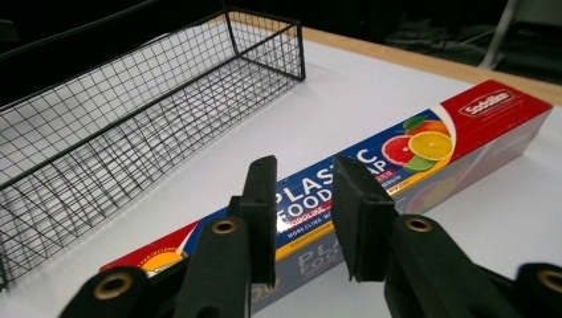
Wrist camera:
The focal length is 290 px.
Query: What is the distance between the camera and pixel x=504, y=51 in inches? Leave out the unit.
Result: 62.5
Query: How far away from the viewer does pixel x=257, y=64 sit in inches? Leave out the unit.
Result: 17.1
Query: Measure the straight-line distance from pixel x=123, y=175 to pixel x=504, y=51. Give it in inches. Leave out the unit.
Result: 78.9
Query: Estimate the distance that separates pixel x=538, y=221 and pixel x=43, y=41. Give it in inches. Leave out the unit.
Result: 18.7
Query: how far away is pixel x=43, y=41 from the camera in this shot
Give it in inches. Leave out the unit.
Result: 11.6
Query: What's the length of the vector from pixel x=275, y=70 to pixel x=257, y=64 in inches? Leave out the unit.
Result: 1.5
